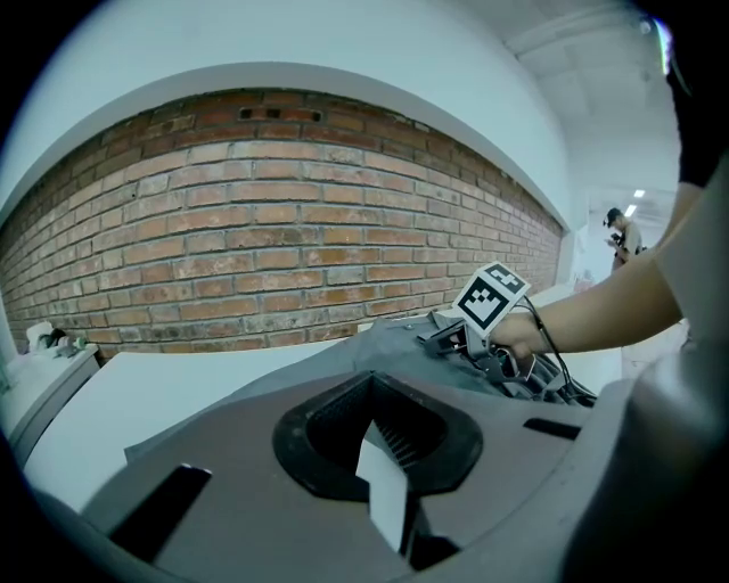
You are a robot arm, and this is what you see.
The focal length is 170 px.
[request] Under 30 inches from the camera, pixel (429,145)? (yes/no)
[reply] yes
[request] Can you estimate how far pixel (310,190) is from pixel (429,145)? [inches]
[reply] The distance is about 18.6 inches.
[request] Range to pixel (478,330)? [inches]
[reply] Around 7.8 inches.
